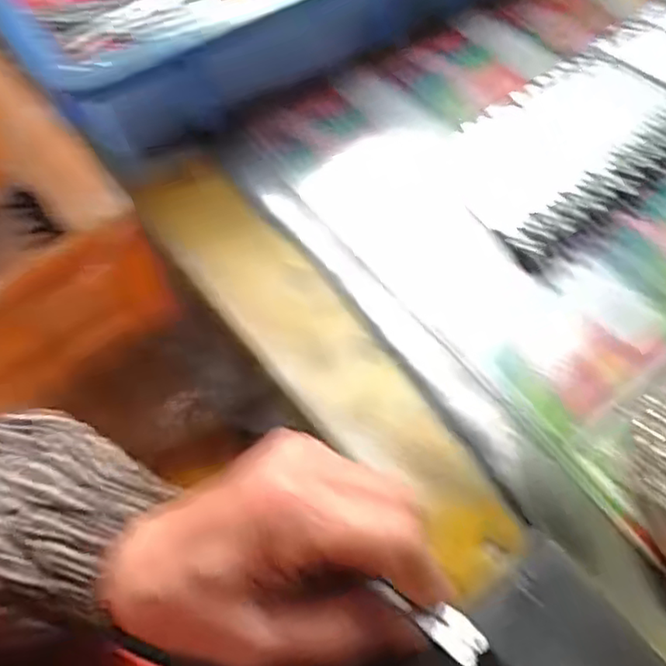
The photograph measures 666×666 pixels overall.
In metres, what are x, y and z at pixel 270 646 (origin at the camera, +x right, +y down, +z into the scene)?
(-0.019, 0.100, 0.217)

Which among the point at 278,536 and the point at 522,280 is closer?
the point at 278,536

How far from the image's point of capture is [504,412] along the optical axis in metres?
0.30

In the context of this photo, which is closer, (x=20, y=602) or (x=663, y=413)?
(x=20, y=602)

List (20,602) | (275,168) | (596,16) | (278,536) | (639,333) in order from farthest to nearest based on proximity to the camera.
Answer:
(596,16)
(275,168)
(639,333)
(20,602)
(278,536)

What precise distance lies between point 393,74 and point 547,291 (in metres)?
0.20

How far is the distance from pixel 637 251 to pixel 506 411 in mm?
129

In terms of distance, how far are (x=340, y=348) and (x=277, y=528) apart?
0.13 m

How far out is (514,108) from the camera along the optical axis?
39.5cm

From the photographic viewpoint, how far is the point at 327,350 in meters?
0.32

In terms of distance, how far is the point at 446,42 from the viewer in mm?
433

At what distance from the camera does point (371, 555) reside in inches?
8.20

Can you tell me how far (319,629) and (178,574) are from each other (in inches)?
1.96

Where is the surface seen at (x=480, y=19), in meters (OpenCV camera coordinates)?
(0.112, -0.237, 0.437)

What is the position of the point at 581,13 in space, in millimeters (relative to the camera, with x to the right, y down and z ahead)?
(196, -252, 448)

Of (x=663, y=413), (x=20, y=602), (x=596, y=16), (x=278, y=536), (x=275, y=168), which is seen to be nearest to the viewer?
(x=278, y=536)

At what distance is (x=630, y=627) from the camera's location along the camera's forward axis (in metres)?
0.26

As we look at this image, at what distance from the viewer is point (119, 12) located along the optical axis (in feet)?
1.47

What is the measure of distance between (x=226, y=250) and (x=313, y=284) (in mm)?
57

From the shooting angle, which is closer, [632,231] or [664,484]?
[664,484]

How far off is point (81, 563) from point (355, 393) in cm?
12.9

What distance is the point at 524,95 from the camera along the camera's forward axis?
40.0 centimetres

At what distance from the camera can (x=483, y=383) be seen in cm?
31.2
